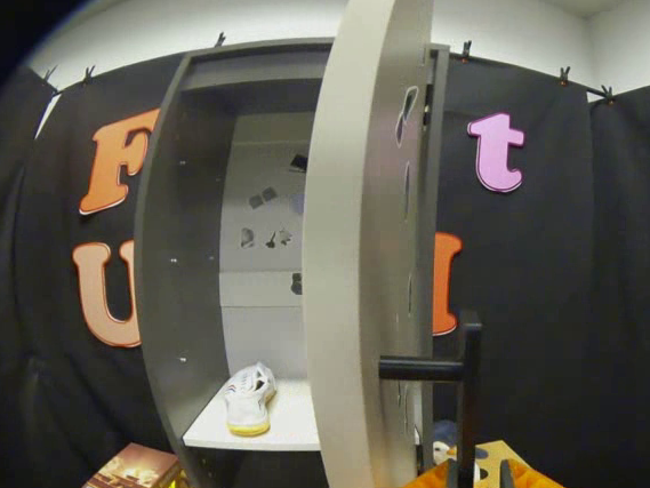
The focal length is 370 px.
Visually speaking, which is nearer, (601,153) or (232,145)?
(232,145)

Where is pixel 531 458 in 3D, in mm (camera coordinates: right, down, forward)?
(562, 735, 808)

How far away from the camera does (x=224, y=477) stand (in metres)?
0.51

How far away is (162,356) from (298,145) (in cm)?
47.8

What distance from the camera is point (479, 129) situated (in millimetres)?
910

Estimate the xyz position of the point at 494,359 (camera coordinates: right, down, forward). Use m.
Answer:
(0.429, 0.344, 0.855)

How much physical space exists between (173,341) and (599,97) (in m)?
1.35

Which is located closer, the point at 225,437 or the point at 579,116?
the point at 225,437

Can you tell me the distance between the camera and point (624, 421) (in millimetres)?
650

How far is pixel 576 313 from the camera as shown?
84.9cm

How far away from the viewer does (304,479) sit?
1.739 ft

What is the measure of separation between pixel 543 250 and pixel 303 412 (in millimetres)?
768

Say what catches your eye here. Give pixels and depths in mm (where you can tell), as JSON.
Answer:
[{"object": "shoe cabinet", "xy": [197, 262], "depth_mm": 591}, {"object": "door handle", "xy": [470, 385]}, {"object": "light shelf", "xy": [277, 425], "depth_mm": 468}, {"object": "cabinet door", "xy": [362, 262]}]

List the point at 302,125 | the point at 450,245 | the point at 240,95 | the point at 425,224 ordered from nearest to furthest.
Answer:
the point at 425,224 < the point at 240,95 < the point at 302,125 < the point at 450,245

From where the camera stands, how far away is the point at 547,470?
2.619 feet

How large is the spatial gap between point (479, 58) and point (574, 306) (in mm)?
897

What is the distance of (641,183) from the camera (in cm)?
73.0

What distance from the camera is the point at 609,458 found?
2.164 ft
